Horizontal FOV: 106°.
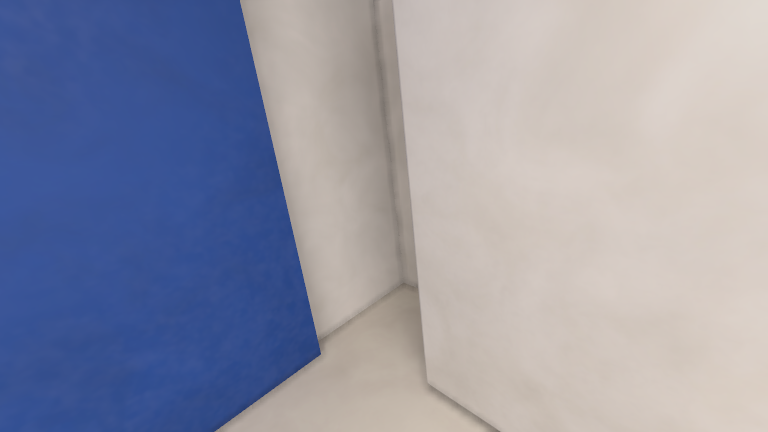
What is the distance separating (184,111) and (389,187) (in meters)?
1.182

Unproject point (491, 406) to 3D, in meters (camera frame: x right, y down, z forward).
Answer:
(0.398, 0.706, 1.088)

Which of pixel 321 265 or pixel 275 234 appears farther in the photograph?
pixel 321 265

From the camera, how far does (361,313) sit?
1891 millimetres

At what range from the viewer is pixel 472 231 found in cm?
91.5

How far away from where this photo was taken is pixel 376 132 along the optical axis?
5.842 feet

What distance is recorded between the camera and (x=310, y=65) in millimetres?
1419

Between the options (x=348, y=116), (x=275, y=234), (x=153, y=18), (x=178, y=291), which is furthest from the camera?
(x=348, y=116)

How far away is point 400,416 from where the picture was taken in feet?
3.976

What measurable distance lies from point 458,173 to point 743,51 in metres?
0.560

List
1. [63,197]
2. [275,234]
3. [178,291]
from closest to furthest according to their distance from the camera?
1. [63,197]
2. [178,291]
3. [275,234]

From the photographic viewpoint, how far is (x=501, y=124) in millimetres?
755

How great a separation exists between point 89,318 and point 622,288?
1.494m

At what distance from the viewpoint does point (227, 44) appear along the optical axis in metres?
1.074

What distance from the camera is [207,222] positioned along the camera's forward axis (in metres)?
1.111

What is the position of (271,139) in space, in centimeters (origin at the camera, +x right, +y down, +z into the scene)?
(-47.4, -32.2, 123.7)

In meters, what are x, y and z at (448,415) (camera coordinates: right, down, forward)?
(0.262, 0.810, 1.192)

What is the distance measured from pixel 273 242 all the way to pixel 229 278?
0.733 ft

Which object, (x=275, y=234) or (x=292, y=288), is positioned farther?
(x=292, y=288)

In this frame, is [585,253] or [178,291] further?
[178,291]

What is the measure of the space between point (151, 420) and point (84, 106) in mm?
1086

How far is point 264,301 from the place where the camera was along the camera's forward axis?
1319 millimetres

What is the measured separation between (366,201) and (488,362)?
108.8 centimetres
